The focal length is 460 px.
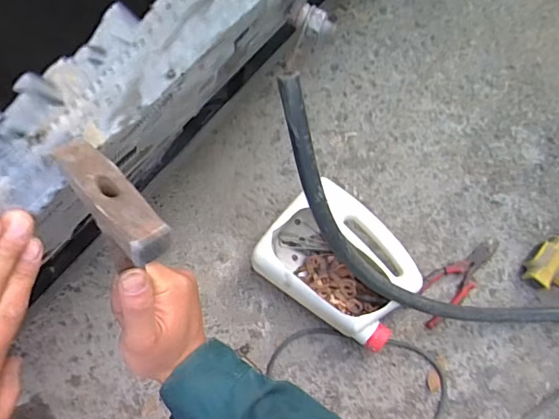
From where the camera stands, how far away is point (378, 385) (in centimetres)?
65.7

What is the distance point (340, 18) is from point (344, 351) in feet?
2.017

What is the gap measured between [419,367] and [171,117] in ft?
1.696

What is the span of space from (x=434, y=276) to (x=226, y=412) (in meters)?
0.459

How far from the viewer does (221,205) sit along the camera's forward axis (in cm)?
77.0

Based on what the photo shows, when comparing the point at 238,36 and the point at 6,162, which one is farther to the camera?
the point at 238,36

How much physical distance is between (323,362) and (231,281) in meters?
0.193

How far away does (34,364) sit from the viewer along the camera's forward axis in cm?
68.3

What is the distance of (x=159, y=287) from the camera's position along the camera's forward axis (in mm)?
367

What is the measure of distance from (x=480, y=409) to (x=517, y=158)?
1.400 feet

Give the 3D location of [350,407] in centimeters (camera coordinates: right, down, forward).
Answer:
(10.7, 29.7, 64.8)

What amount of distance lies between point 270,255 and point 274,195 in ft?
0.519

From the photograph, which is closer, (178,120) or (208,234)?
(178,120)

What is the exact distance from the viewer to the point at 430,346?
0.674 metres

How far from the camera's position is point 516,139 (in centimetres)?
79.4

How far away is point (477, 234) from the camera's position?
736 millimetres

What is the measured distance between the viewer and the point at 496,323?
67.4 centimetres

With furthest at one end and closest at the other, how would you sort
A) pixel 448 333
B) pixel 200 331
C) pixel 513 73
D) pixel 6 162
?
pixel 513 73 → pixel 448 333 → pixel 200 331 → pixel 6 162

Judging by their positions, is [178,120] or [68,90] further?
[178,120]

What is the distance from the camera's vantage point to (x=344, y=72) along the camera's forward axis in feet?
2.791

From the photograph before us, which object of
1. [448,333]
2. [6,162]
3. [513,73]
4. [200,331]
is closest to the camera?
[6,162]

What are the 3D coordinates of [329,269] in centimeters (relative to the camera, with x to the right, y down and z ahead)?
(7.8, 9.6, 69.8)

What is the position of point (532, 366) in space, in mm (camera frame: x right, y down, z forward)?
(390, 243, 659)
